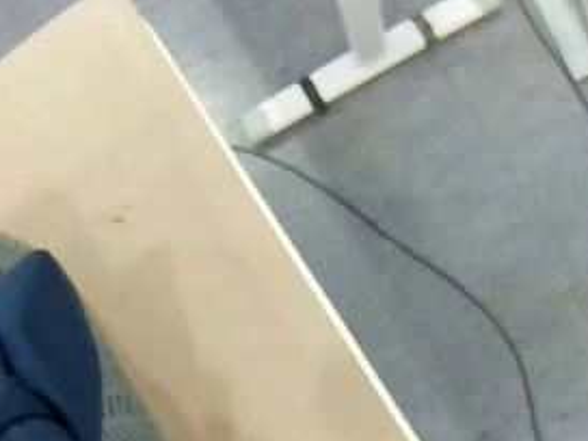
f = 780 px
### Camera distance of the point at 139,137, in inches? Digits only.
17.9

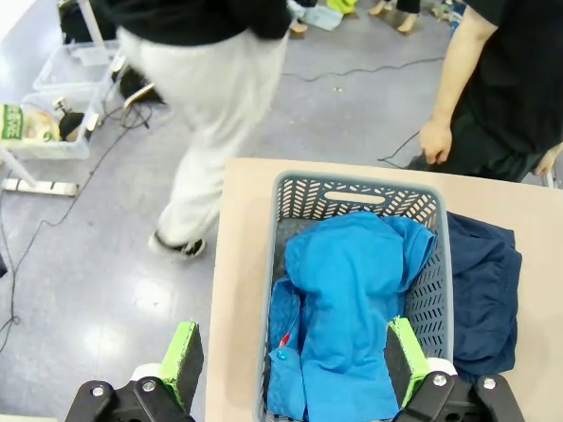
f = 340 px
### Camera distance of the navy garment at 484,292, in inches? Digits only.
17.8

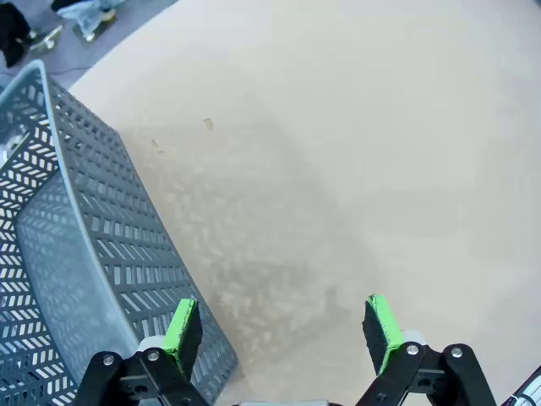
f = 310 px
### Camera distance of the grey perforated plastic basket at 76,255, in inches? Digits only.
10.8

